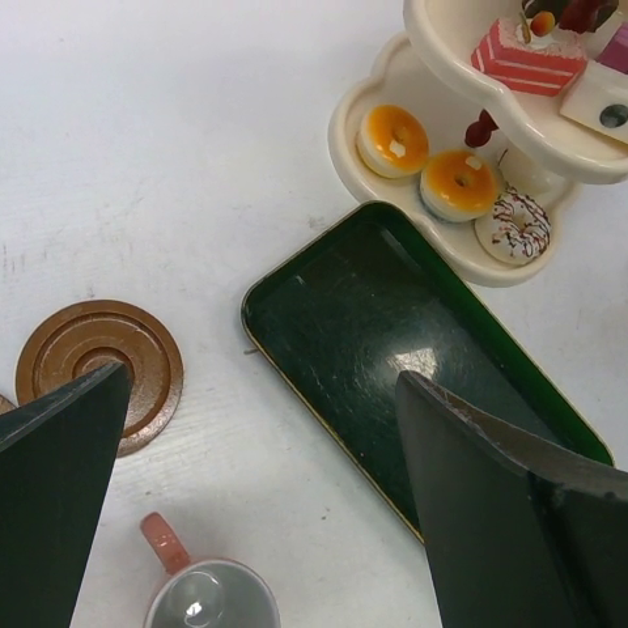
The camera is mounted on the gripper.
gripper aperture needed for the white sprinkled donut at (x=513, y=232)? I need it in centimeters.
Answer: 6 cm
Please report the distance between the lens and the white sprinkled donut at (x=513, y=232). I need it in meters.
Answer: 0.45 m
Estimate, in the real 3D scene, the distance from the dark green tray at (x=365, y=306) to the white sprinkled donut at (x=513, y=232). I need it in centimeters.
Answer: 15 cm
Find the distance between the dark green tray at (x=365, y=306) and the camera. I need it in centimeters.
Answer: 43 cm
